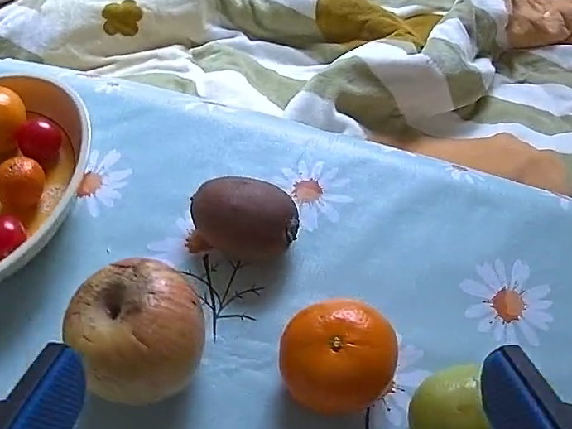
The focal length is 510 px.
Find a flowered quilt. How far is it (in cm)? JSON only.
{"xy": [320, 0], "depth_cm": 70.0}
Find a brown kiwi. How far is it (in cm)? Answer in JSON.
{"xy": [242, 217], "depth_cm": 28.4}
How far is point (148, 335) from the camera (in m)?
0.213
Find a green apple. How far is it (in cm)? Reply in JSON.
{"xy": [449, 426], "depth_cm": 20.5}
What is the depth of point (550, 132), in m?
0.606
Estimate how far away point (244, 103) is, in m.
0.602
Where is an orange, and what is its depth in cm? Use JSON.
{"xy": [339, 348], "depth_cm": 22.6}
